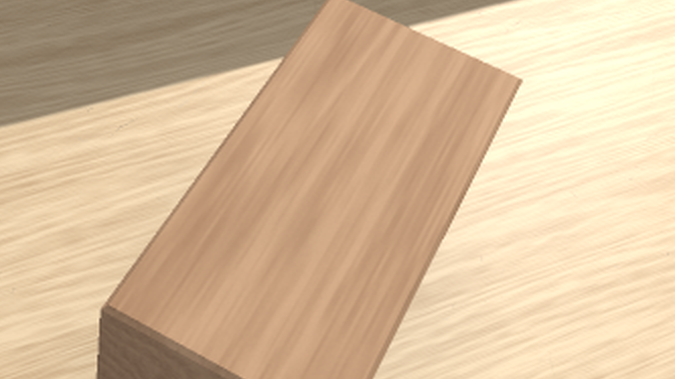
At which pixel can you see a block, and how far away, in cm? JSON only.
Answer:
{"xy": [292, 264], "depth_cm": 24.5}

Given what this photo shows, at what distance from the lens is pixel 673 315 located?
1.194 ft

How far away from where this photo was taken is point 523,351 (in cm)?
34.3

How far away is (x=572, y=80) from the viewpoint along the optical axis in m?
0.423

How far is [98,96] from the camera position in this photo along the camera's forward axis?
36.9 centimetres

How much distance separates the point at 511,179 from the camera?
385 millimetres

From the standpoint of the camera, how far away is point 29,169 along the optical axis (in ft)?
1.130

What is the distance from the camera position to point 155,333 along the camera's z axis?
0.745ft

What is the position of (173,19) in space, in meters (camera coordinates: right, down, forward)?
(-0.063, -0.065, 0.399)

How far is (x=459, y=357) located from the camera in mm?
336
